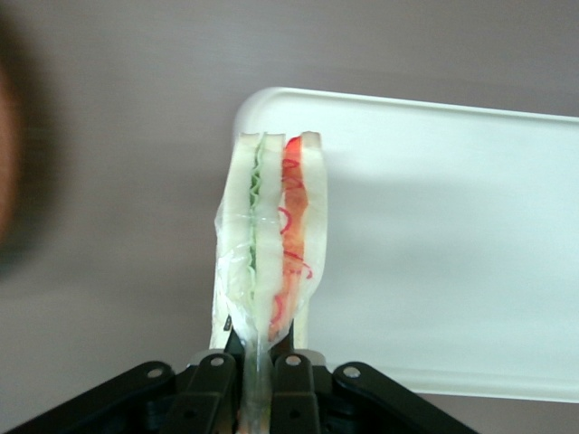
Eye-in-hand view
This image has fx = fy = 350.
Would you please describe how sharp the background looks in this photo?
The background looks soft and blurry, with little fine detail visible.
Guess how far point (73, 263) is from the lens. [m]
It's about 0.310 meters away.
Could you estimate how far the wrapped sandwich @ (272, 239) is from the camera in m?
0.139 meters, roughly.
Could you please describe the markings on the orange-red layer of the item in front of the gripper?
Thin, curved red lines
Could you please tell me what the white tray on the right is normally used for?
It is normally used for holding or carrying items such as food.
